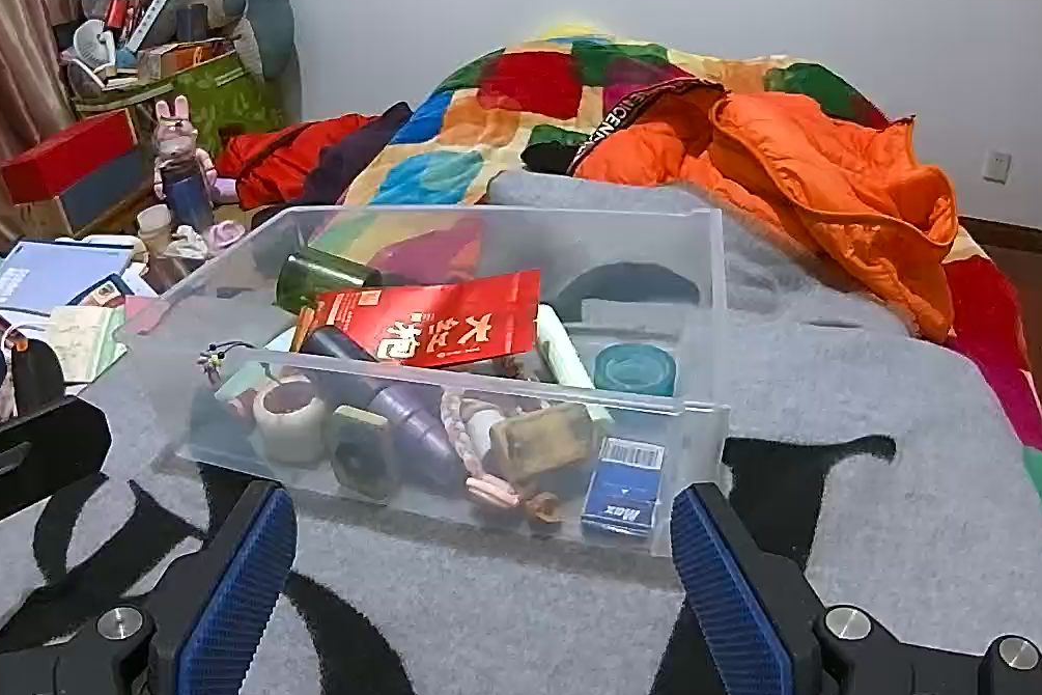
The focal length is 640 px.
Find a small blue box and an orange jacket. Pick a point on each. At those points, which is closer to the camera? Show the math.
Small blue box: pixel (624, 489), depth ≈ 20.5 cm
Orange jacket: pixel (823, 185), depth ≈ 45.9 cm
Depths: 20.5 < 45.9
Closer to the camera: small blue box
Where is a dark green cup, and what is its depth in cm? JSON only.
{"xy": [325, 276], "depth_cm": 35.6}
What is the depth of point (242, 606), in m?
0.09
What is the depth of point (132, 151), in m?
1.22
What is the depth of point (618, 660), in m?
0.18
